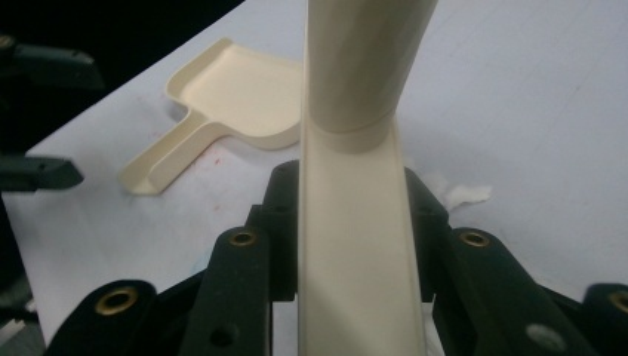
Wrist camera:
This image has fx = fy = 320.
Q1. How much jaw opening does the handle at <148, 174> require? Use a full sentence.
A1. The handle at <148, 174> is roughly 29mm across.

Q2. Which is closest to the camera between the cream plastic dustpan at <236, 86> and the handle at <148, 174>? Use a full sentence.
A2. Of the cream plastic dustpan at <236, 86> and the handle at <148, 174>, the one in front from the camera's view is the handle.

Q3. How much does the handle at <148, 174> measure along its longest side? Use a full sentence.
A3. Measured end to end, the handle at <148, 174> is approximately 84mm.

